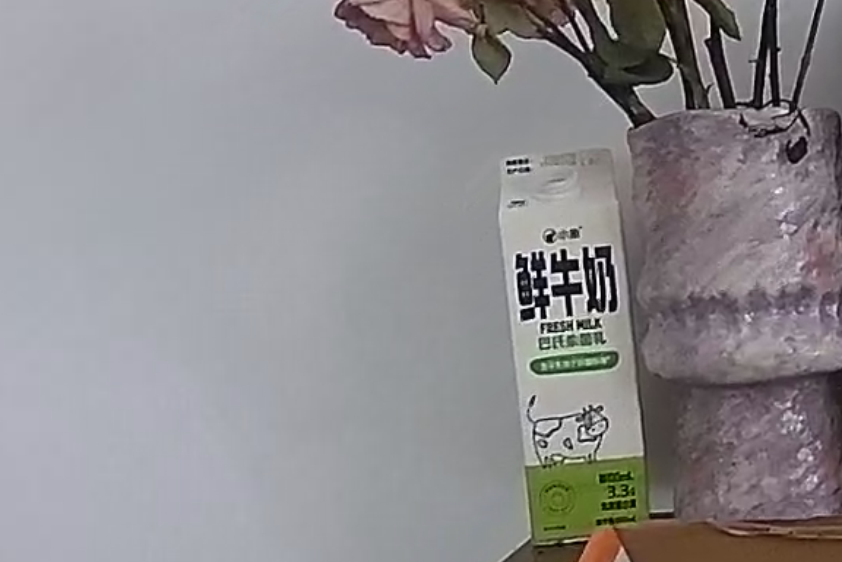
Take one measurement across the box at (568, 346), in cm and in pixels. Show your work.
True size ≈ 6.9 cm
Opposite edges: (513, 352), (631, 340)
Apparent size = √((631 − 513)² + (352 − 340)²) = 119 px
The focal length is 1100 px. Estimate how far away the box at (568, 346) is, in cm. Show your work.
Distance = focal length × true size ÷ apparent size = 1100 × 6.9 ÷ 119 = 63.8 cm
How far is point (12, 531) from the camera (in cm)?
95.1
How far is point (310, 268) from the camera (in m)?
0.805
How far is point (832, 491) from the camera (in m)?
0.600
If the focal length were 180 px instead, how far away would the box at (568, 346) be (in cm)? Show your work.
Distance = focal length × true size ÷ apparent size = 180 × 6.9 ÷ 119 = 10.4 cm
